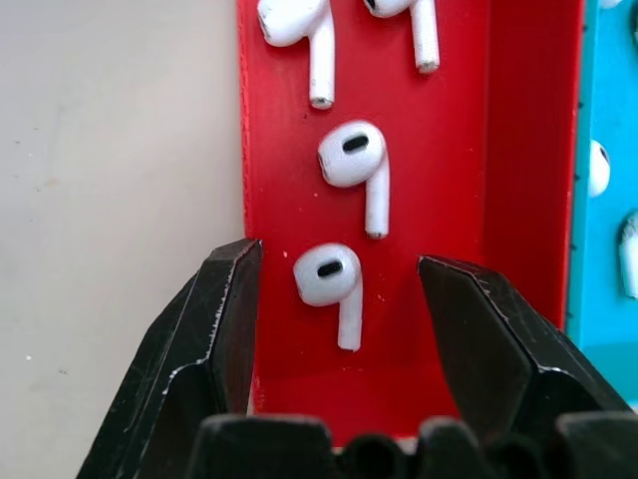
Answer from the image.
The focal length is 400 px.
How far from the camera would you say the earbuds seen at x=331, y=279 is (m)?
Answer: 0.101 m
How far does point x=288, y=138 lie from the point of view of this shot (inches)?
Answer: 4.1 in
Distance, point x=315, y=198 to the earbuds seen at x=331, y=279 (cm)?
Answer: 2.2 cm
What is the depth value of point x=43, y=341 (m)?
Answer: 0.103 m
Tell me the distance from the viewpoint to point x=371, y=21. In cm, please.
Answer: 10.4 cm
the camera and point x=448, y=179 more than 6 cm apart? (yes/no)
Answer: Yes
